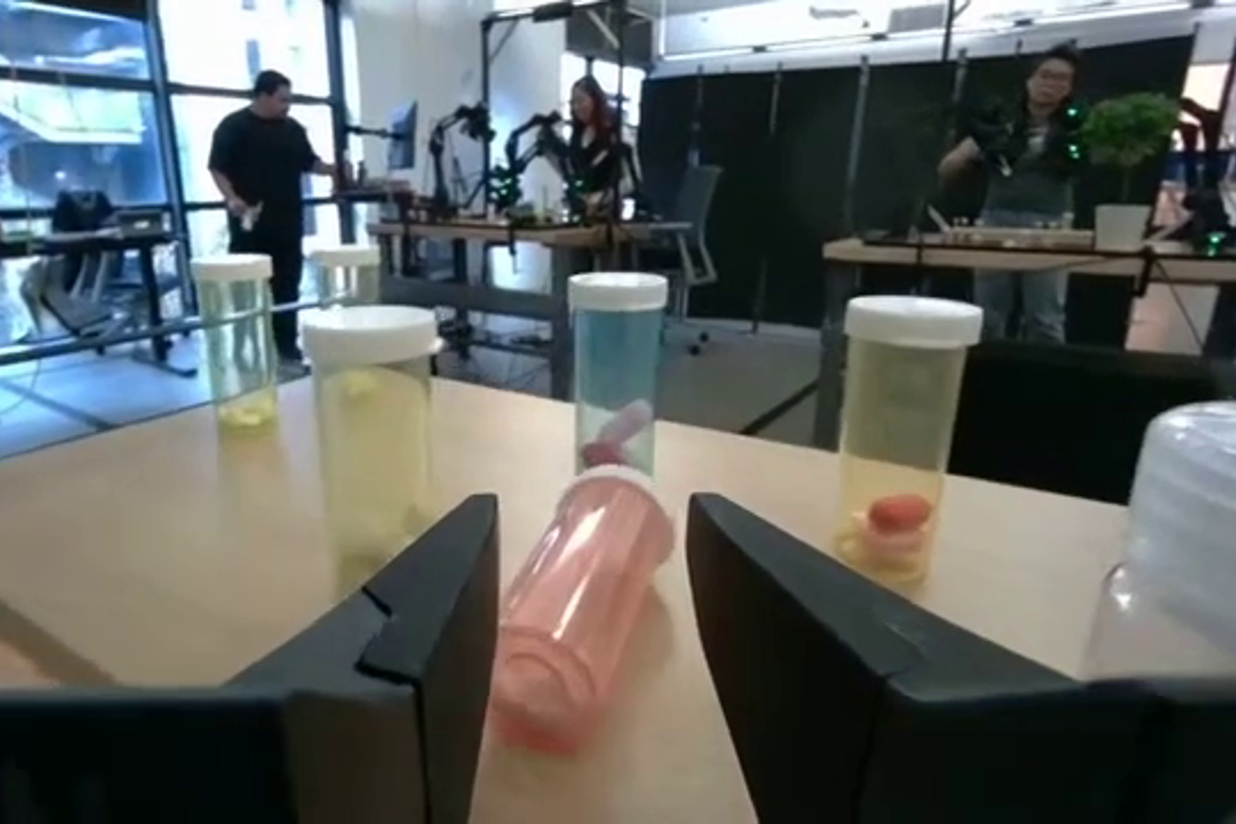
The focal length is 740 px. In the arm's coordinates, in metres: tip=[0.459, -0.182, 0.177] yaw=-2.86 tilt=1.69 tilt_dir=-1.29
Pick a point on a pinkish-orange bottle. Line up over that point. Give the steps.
Pinkish-orange bottle: pixel (582, 582)
Going straight down, the gripper lands at: (607, 759)
Gap right in the picture ≈ -0.004 m
Gap up in the picture ≈ 0.020 m
Picture right, in the arm's axes = (cos(yaw), sin(yaw)) = (cos(-2.86), sin(-2.86)) = (-0.961, -0.278)
Picture up, in the arm's axes = (-sin(yaw), cos(yaw)) = (0.278, -0.961)
Move = gap right · picture right + gap up · picture up = -0.004 · (-0.961, -0.278) + 0.020 · (0.278, -0.961) = (0.009, -0.018) m
Target = tip + move = (0.459, -0.182) + (0.009, -0.018) = (0.468, -0.200) m
Length of the move = √(0.009² + (-0.018)²) = 0.02012 m
Lined up to begin with (within 0.02 m)? 0.02012 ≥ 0.02, so no
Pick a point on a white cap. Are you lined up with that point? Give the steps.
White cap: pixel (889, 319)
Going straight down, the gripper lands at: (607, 759)
Gap right in the picture ≈ 0.062 m
Gap up in the picture ≈ 0.053 m
Picture right, in the arm's axes = (cos(yaw), sin(yaw)) = (cos(-2.86), sin(-2.86)) = (-0.961, -0.278)
Picture up, in the arm's axes = (-sin(yaw), cos(yaw)) = (0.278, -0.961)
Move = gap right · picture right + gap up · picture up = 0.062 · (-0.961, -0.278) + 0.053 · (0.278, -0.961) = (-0.045, -0.068) m
Target = tip + move = (0.459, -0.182) + (-0.045, -0.068) = (0.414, -0.250) m
Length of the move = √((-0.045)² + (-0.068)²) = 0.082 m
Lined up (within 0.02 m)? 0.082 ≥ 0.02, so no
